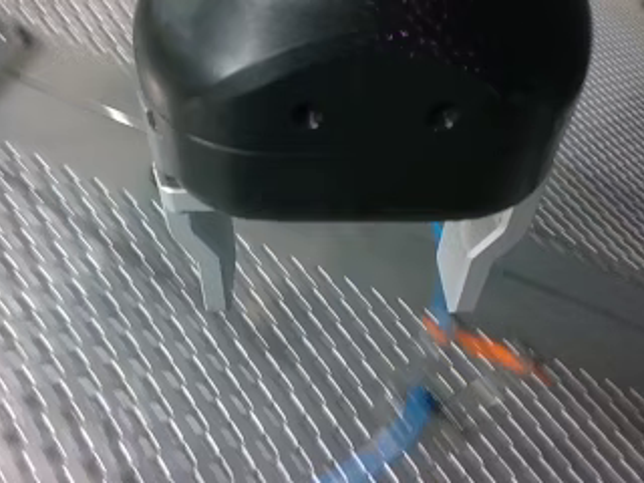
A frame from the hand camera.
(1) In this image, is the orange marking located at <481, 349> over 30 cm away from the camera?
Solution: Yep
